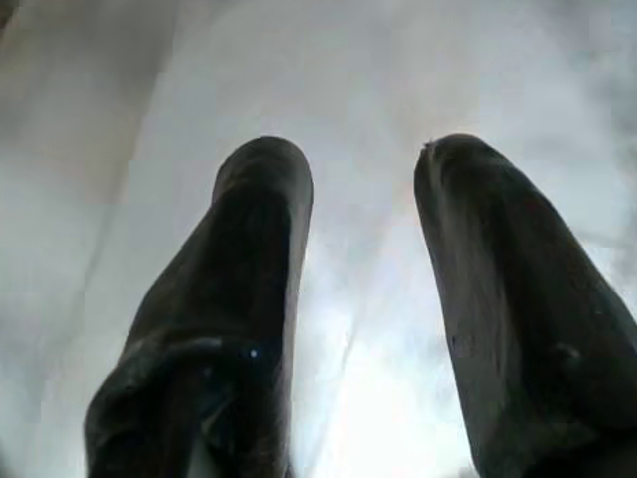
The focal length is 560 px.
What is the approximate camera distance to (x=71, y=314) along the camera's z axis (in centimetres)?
67.2

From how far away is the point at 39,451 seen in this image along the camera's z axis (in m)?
0.66

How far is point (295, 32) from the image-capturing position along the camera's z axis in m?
0.83

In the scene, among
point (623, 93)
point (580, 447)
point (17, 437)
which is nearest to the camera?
point (580, 447)

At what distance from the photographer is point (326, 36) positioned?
82.5 cm

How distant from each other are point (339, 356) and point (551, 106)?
50.5cm

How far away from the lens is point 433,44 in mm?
821

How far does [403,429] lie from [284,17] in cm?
62.4

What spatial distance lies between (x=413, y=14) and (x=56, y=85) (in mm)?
546

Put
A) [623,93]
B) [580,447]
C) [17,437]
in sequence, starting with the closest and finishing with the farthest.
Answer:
[580,447] < [17,437] < [623,93]

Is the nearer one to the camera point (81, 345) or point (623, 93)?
point (81, 345)

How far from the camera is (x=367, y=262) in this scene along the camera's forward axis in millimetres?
705

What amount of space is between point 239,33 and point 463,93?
0.36 m

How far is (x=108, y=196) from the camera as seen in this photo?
71.5 centimetres

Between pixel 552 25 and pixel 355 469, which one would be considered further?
pixel 552 25

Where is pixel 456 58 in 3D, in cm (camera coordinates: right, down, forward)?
(21.4, -28.0, 81.9)

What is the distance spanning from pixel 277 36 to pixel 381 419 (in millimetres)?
576

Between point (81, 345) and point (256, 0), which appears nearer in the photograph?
point (81, 345)

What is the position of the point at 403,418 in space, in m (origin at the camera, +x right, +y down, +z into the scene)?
(0.107, 0.226, 0.689)

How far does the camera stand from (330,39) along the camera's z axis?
82.4 centimetres

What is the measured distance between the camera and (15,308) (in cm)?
67.0

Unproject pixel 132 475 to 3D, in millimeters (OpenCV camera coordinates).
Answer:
(-28, 36, 85)

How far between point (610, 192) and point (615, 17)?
29.1 centimetres
